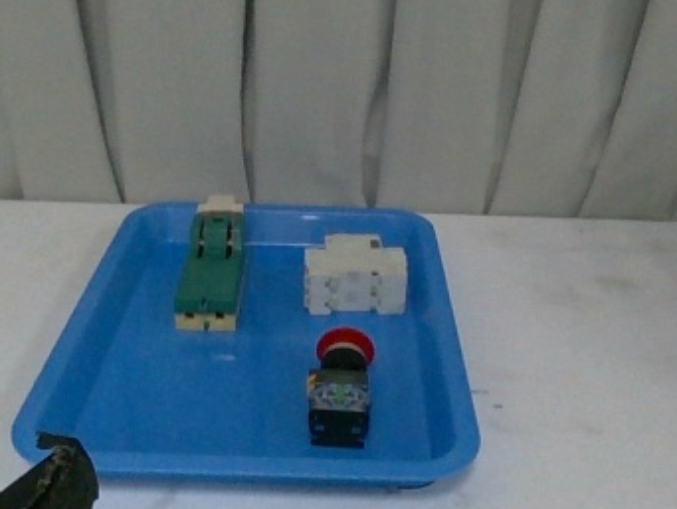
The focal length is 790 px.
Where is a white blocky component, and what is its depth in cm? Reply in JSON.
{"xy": [353, 274], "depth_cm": 58.5}
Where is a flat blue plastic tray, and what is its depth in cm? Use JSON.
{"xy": [121, 375], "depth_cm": 53.3}
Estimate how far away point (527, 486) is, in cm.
45.8
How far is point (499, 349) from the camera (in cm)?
57.3
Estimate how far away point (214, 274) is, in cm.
58.9
